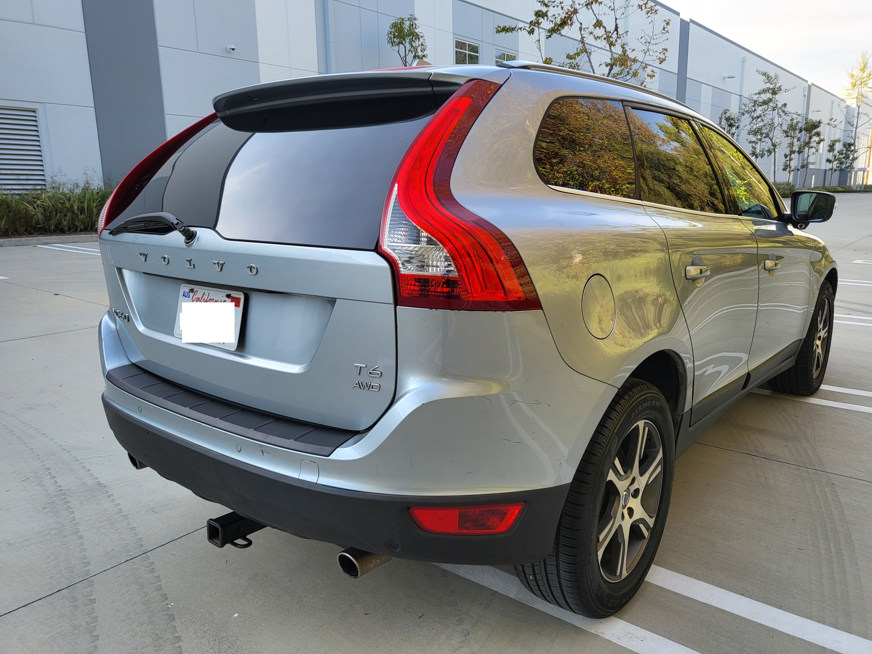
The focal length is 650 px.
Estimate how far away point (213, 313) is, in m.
1.770
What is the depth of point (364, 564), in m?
1.584
